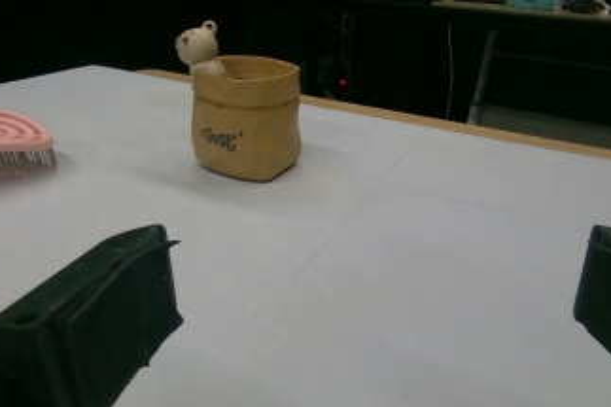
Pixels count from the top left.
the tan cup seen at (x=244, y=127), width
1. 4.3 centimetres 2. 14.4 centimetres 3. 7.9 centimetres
3
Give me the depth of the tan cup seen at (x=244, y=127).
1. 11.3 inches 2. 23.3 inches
1
